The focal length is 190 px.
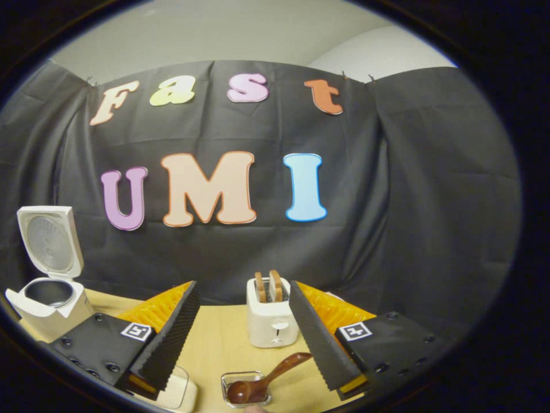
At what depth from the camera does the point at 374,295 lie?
2.404 feet

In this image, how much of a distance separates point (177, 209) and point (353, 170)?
796mm

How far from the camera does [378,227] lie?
2.570ft

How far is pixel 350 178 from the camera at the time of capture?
0.793m

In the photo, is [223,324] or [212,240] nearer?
[223,324]

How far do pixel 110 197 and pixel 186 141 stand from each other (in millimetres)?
440

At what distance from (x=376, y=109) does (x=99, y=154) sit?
1608mm

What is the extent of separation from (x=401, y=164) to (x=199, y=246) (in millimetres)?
1048

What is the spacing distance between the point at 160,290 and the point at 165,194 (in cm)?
48.3

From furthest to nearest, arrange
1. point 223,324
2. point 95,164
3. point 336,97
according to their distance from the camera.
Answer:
point 336,97 > point 95,164 > point 223,324

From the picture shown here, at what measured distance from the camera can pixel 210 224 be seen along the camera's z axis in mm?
674

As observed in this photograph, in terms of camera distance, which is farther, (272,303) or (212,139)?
(212,139)

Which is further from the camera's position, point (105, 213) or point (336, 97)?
point (336, 97)

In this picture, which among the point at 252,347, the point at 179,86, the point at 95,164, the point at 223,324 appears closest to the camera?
the point at 252,347

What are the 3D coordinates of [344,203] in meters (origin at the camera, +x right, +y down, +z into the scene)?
(0.303, -0.017, 0.766)

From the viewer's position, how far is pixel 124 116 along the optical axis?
22.02 inches

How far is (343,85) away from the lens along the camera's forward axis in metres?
0.939

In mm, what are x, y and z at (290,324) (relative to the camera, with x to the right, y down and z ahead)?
(47, 300, 335)

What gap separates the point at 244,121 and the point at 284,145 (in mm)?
220

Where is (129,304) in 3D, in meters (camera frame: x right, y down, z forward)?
(-0.516, 0.413, 0.422)

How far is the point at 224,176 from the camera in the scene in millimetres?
690

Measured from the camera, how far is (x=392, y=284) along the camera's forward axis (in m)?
0.682

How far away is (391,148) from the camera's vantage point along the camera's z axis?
2.700 ft
